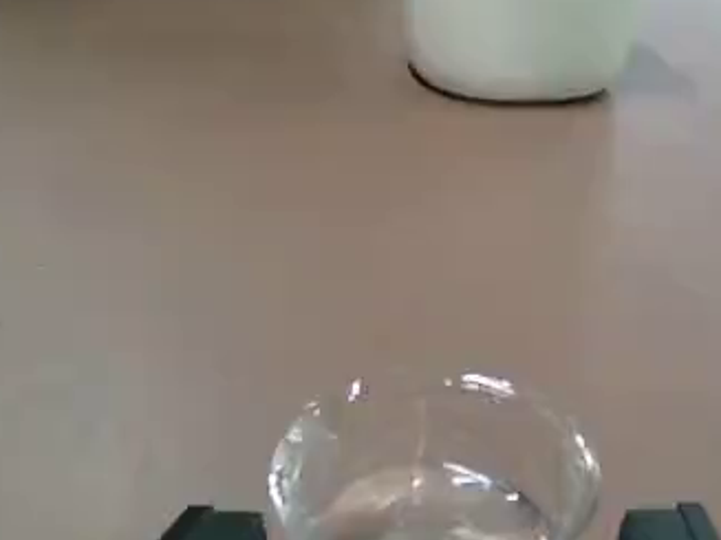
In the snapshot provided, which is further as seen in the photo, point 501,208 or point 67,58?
point 67,58

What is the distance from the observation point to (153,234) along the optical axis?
0.322 metres

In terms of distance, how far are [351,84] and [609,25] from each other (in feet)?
0.466

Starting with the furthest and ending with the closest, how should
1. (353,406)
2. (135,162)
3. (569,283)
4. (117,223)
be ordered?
(135,162), (117,223), (569,283), (353,406)

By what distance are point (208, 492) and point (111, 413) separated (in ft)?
0.138

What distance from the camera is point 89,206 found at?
13.47 inches

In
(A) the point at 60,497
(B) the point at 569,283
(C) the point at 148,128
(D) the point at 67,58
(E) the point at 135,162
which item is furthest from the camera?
(D) the point at 67,58

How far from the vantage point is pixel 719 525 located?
19.3 cm

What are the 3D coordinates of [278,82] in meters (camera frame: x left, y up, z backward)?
(0.042, 0.101, -0.471)

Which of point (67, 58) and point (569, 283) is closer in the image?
point (569, 283)

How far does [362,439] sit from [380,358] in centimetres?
9.9

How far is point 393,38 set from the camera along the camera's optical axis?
55.7cm

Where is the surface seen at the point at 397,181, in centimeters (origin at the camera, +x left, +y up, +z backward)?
(-1.7, 3.7, -36.4)

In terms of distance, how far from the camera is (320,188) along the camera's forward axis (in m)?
0.357

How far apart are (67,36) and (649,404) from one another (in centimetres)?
43.7

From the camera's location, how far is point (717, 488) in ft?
0.667

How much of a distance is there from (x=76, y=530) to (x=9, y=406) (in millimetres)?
52

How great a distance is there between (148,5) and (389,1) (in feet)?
0.553

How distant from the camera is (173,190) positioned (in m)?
0.354

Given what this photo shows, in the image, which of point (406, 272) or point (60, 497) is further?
point (406, 272)

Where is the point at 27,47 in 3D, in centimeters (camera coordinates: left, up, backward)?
(18.7, 12.8, -52.0)

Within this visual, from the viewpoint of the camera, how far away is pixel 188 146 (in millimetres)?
393

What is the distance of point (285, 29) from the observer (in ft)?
1.853
